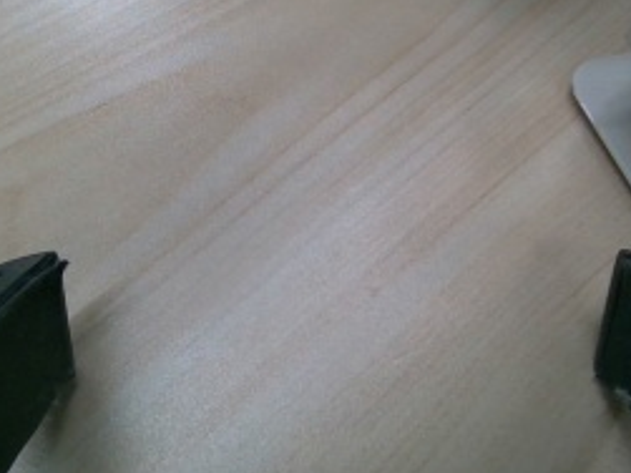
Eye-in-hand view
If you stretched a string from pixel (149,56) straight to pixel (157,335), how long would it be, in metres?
Roughly 0.070 m.

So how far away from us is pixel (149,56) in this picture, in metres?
Looks like 0.131 m.

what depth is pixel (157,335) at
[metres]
Depth: 0.101 m.

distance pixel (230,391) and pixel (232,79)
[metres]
0.073 m

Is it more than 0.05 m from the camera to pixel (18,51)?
yes

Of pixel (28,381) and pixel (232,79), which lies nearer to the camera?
Pixel (28,381) sits closer.

